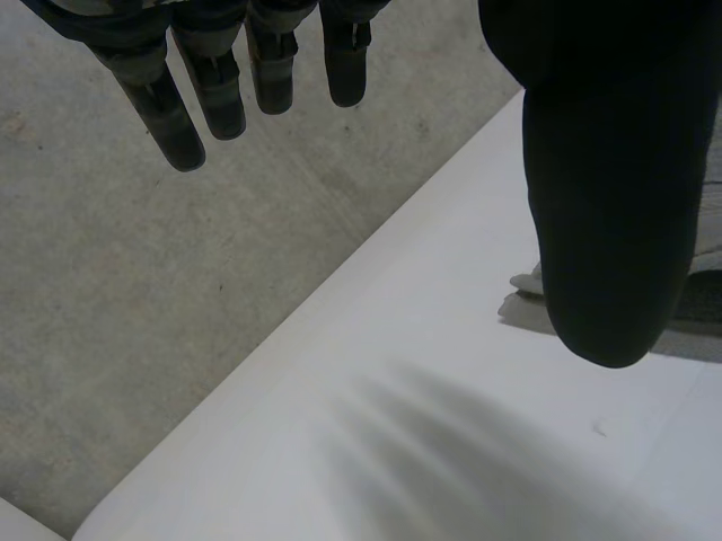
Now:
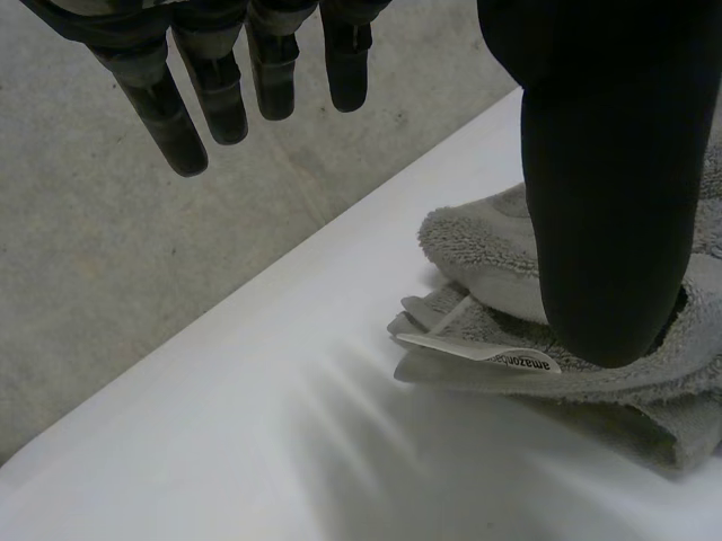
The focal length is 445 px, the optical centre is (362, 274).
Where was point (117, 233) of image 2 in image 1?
[165, 276]
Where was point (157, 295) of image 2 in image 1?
[209, 334]
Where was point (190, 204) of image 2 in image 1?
[231, 238]
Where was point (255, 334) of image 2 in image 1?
[323, 356]
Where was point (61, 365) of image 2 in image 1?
[123, 418]
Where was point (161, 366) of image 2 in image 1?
[227, 405]
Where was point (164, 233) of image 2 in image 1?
[209, 270]
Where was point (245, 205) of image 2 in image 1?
[284, 232]
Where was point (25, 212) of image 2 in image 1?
[74, 267]
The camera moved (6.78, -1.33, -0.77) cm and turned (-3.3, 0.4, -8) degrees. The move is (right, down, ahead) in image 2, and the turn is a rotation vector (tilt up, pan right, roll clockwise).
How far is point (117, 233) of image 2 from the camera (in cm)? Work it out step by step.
In image 1: (165, 276)
Lens distortion: small
With the camera's turn undone = (165, 276) rotated by (3.3, -0.4, 8) degrees = (164, 223)
Disparity in x = 164 − 117 = 47 px
Pixels from centre = 164 − 362 = -198 px
Depth = (focal length × move right − pixels from centre × move ahead) ÷ disparity = (445 × 6.78 − (-198) × (-0.77)) ÷ 47 = (3017.1 − 152.46) ÷ 47 = 2864.64 ÷ 47 = 60.9 cm
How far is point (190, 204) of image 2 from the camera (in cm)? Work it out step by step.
In image 1: (231, 238)
Lens distortion: small
With the camera's turn undone = (231, 238) rotated by (3.3, -0.4, 8) degrees = (235, 194)
Disparity in x = 235 − 190 = 45 px
Pixels from centre = 235 − 362 = -127 px
Depth = (focal length × move right − pixels from centre × move ahead) ÷ disparity = (445 × 6.78 − (-127) × (-0.77)) ÷ 45 = (3017.1 − 97.79) ÷ 45 = 2919.31 ÷ 45 = 64.9 cm
